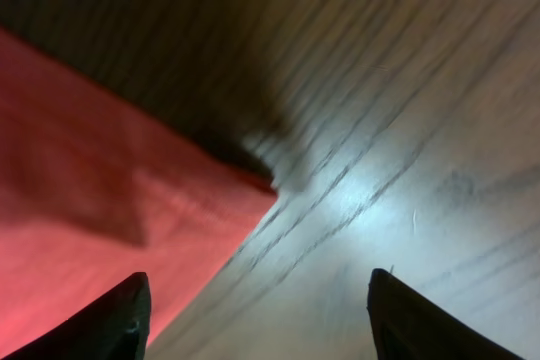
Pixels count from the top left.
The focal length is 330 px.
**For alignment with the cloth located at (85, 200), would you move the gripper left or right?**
left

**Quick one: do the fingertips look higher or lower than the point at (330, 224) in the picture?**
lower

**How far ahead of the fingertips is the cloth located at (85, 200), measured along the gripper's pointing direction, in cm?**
2.0 cm

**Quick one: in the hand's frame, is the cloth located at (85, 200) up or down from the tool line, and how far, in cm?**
2.1 cm up

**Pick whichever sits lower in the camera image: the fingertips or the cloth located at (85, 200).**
the fingertips

